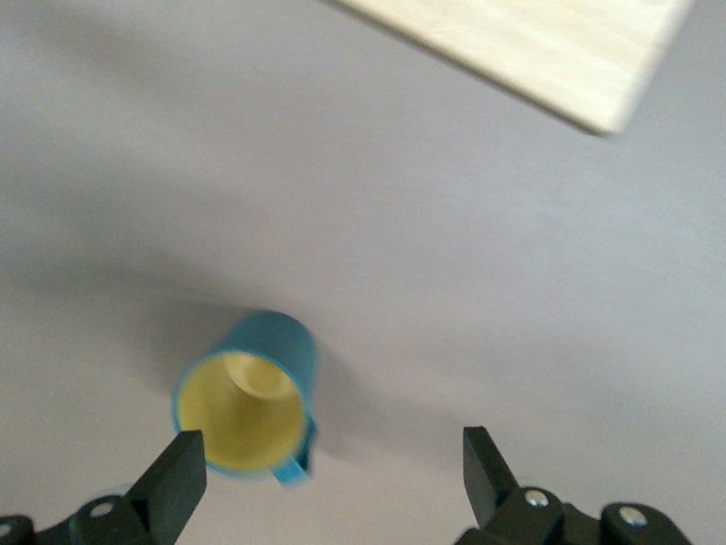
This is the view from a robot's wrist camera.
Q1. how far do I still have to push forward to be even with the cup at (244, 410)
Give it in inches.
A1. 6 in.

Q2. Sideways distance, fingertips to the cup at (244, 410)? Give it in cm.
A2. Left: 8 cm.

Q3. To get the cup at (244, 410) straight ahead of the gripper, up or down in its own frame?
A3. Down.

